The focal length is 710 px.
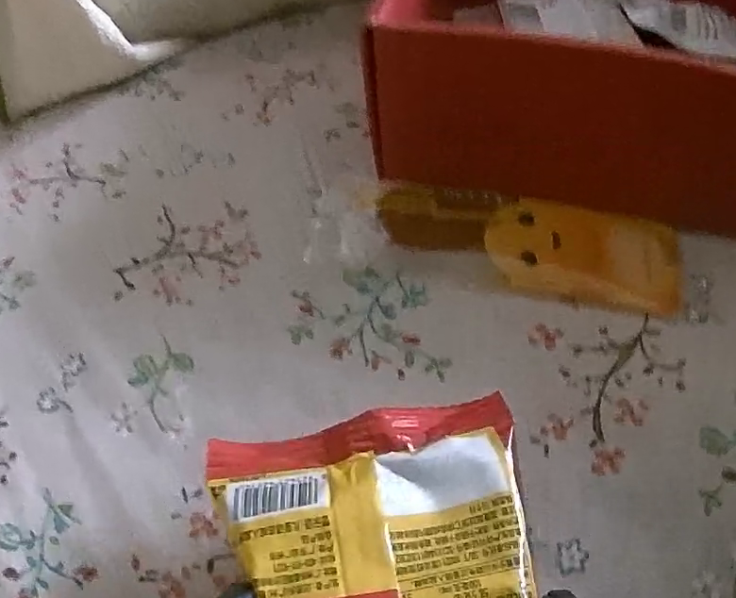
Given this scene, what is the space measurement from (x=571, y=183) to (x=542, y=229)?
0.021m

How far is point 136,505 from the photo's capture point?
0.187 meters

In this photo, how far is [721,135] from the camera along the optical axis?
7.90 inches

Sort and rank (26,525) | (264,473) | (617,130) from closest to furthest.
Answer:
(264,473) < (26,525) < (617,130)

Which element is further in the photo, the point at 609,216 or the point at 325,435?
the point at 609,216

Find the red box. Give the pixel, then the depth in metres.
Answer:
[724,161], 0.207 metres

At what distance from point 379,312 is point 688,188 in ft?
0.371

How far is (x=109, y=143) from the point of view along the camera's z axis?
0.292 m

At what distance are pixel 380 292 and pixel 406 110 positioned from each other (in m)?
0.061

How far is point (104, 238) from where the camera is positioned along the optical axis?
0.833 feet

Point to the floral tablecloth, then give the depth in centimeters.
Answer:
(35,312), 23.4 centimeters

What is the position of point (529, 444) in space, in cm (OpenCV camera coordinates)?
(4.5, 4.0, 18.9)

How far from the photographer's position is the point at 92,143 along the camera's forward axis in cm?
29.4

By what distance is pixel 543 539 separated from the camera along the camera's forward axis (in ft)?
0.565

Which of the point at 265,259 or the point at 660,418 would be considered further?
the point at 265,259

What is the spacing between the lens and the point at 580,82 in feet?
0.664

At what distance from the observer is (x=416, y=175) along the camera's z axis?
0.246m

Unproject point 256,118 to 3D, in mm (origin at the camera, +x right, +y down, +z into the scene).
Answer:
(-48, -79, 294)

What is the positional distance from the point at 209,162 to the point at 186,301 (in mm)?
72
